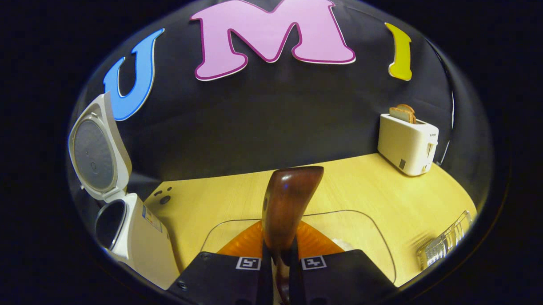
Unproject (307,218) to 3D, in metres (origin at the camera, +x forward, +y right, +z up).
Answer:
(0.264, 0.075, -0.155)

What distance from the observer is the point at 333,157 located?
17.74 inches

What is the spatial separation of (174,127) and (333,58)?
445mm

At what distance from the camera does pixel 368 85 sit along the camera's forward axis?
28.8cm

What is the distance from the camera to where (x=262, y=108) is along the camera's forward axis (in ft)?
1.06

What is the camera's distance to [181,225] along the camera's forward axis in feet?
0.91

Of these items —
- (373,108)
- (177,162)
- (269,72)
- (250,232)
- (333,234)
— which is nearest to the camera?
(250,232)

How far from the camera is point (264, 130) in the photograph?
367 millimetres

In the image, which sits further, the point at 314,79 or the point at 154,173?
the point at 154,173

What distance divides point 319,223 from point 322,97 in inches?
12.77

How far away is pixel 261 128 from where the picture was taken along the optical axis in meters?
0.36

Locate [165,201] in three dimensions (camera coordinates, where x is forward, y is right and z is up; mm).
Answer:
(379, -380, -192)

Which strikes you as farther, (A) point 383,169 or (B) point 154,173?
(B) point 154,173

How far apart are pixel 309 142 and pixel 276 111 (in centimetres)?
14.5

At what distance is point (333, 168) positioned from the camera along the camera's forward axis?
418 mm

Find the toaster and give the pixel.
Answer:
(408, 144)

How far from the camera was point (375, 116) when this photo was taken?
0.36 meters

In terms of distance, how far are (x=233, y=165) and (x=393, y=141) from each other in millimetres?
528
